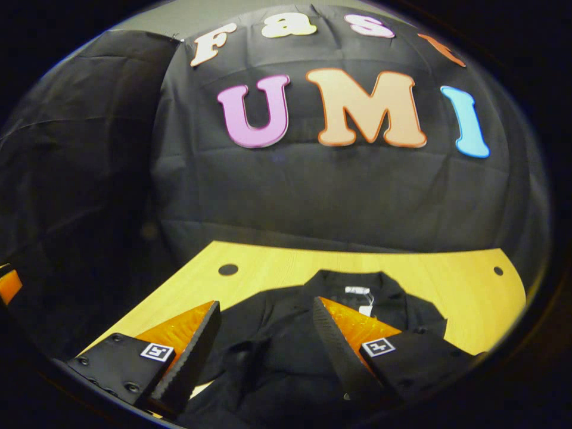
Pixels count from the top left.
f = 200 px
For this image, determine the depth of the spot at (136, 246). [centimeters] In this image, the depth of the spot at (136, 246) is roughly 75.8cm.
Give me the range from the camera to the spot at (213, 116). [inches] The distance from the camera to the spot at (213, 116) is 25.8in.
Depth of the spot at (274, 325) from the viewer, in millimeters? Seen from the camera, the spot at (274, 325) lies at a depth of 291mm.
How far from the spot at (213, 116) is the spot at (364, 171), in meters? The Euclidean distance from the spot at (364, 171) to the spot at (213, 116) measures 0.601m.
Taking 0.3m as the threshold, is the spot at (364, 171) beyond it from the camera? yep
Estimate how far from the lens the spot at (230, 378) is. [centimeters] The spot at (230, 378) appears at a camera distance of 17.1cm.
